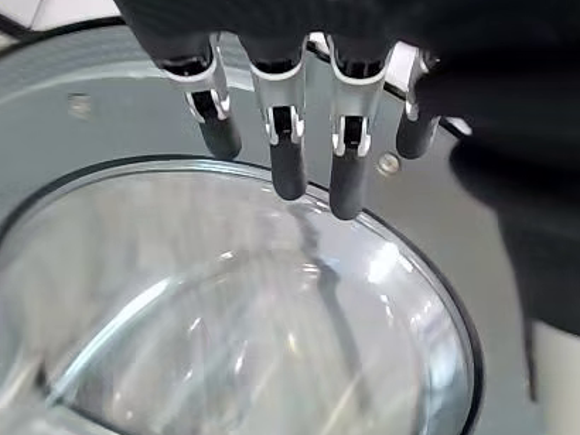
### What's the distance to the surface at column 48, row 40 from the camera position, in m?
Roughly 0.203 metres.

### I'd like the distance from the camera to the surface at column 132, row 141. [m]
Roughly 0.223 metres.

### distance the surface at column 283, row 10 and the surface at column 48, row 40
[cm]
Roughly 17.0 centimetres.

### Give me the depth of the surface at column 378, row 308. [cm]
Roughly 23.8 centimetres.

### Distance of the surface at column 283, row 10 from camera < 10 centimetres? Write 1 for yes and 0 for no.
1

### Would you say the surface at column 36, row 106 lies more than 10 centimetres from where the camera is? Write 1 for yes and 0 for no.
1

